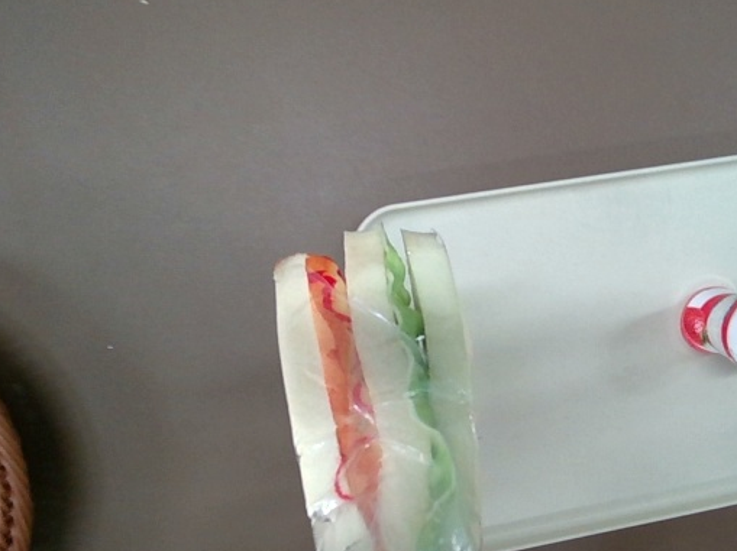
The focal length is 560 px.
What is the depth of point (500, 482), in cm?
42.2
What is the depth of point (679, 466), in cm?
43.7
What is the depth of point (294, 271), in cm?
15.8
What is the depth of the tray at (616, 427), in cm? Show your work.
True size ≈ 26.8 cm
Edge pixels: (608, 175), (658, 520)
Apparent size = √((658 − 608)² + (520 − 175)²) = 349 px
Distance = focal length × true size / apparent size = 560 × 26.8 / 349 = 43.0 cm
